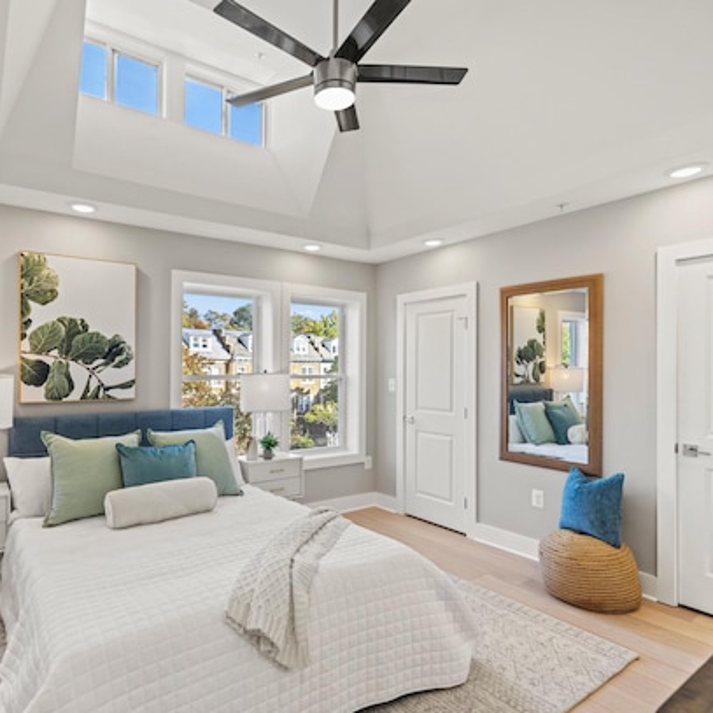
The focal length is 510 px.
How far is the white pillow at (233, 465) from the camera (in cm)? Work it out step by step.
Opposite edges: (228, 439), (241, 489)
Actual size ≈ 35.1 cm
Apparent size = √((241 - 228)² + (489 - 439)²) = 52 px
Distance from the camera = focal length × actual size / apparent size = 510 × 35.1 / 52 = 344.2 cm
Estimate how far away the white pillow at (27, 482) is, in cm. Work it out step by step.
Opposite edges: (27, 457), (27, 517)
Actual size ≈ 33.7 cm
Apparent size = 517 - 457 = 60 px
Distance from the camera = focal length × actual size / apparent size = 510 × 33.7 / 60 = 286.4 cm
